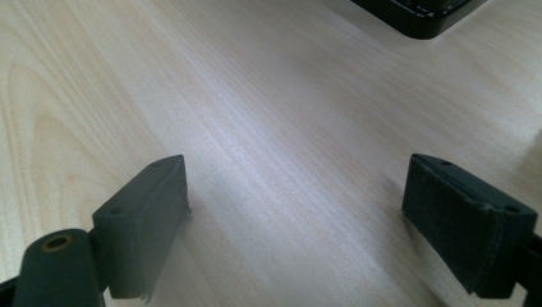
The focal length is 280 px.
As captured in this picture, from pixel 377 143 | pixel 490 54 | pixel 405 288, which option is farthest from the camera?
pixel 490 54

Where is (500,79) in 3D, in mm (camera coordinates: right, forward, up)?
(110, 131, 35)

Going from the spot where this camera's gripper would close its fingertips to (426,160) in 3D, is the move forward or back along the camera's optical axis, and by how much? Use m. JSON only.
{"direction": "back", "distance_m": 0.031}

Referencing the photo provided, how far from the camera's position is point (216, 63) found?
13.9 cm

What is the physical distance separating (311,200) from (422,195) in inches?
1.49

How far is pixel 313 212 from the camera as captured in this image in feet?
0.333

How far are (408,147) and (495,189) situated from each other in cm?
5.0

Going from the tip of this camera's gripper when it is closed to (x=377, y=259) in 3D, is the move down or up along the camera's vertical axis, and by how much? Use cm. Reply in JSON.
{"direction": "down", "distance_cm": 2.9}

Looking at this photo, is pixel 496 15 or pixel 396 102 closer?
pixel 396 102

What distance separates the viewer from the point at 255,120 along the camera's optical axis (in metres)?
0.122

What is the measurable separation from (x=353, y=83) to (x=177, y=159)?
89mm

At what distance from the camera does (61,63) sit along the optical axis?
14.1 centimetres

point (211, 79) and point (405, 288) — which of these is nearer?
point (405, 288)

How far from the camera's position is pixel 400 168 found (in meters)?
0.110

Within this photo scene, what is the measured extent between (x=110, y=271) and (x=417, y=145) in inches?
4.50

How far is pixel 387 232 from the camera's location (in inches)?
3.85

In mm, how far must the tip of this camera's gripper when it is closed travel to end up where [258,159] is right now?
14

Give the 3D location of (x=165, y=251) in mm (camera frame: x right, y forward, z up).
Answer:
(-28, 75, -27)

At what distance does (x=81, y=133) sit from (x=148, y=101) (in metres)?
0.031

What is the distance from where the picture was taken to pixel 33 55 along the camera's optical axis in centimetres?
14.4

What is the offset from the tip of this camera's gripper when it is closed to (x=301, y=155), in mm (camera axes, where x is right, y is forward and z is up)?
(4, 1, 6)

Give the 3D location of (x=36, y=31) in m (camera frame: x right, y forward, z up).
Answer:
(-0.131, 0.154, 0.068)

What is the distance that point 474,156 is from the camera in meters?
0.112

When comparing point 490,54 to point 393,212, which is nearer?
point 393,212

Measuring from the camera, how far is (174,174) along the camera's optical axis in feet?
0.266

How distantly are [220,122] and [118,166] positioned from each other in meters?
0.045

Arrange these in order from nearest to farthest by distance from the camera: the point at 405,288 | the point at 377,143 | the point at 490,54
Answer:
the point at 405,288, the point at 377,143, the point at 490,54
